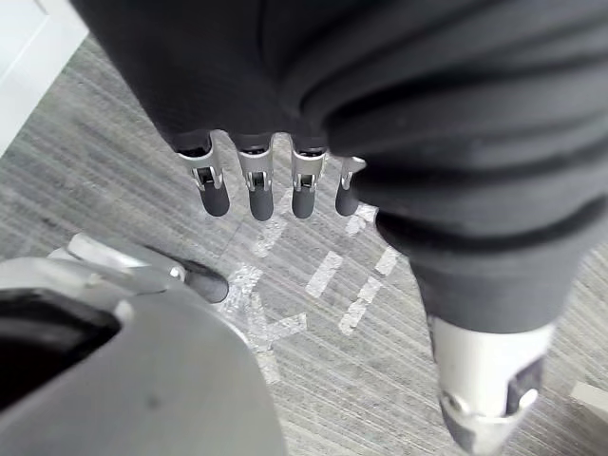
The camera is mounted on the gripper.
> Does the point at (143, 122) fall at a range of less than 10 inches from the camera?
a) Yes
b) No
b) No
> what is distance of the point at (156, 109) to the camera
a) 6 inches
b) 3 inches
c) 1 inch
d) 2 inches
b) 3 inches
> Verify: the point at (424, 226) has smaller depth from the camera than the point at (413, 300).
a) Yes
b) No
a) Yes
> Checking: how far is the point at (420, 379) from my camera right now?
a) 20 inches
b) 8 inches
c) 13 inches
d) 31 inches
d) 31 inches
> Taking depth into account, what's the distance between the point at (81, 15) and the point at (156, 109)? Answer in inches. A rough figure will do.
1 inch.
> What is the true 3D distance from the point at (149, 48) to the point at (143, 122)?
a) 8 inches
b) 25 inches
c) 14 inches
b) 25 inches
